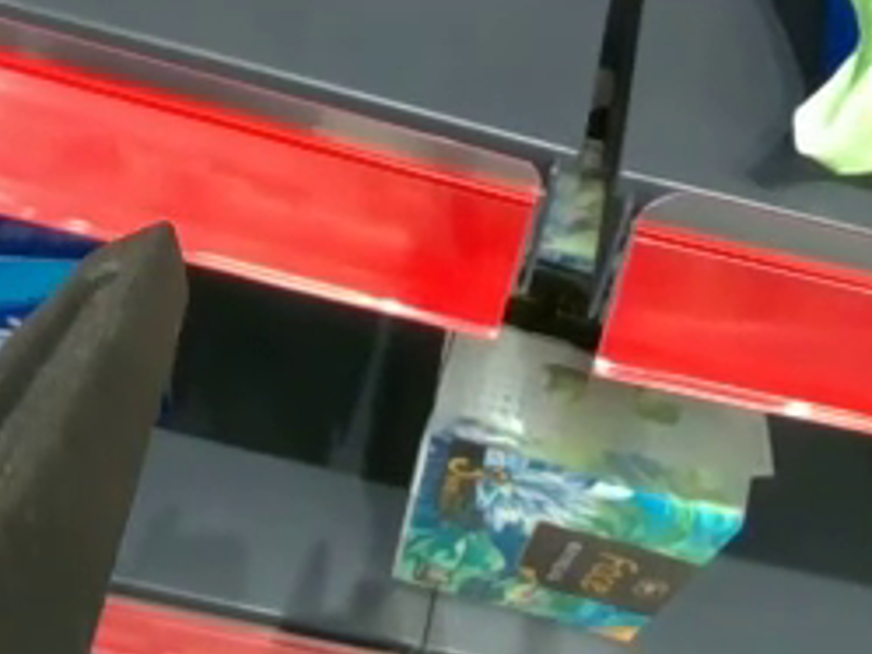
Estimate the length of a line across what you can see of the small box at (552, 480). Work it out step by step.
Physical span ≈ 13.7 cm
Opposite edges: (426, 446), (736, 531)
Apparent span = √((736 - 426)² + (531 - 446)²) = 321 px
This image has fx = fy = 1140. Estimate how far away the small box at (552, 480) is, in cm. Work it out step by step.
Depth = focal length · physical span / apparent span = 1140 · 13.7 / 321 = 48.7 cm
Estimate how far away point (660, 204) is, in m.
0.266
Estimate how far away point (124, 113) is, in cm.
24.9
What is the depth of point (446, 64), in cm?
26.4
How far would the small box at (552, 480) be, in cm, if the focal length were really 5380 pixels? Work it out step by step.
Depth = focal length · physical span / apparent span = 5380 · 13.7 / 321 = 229.6 cm
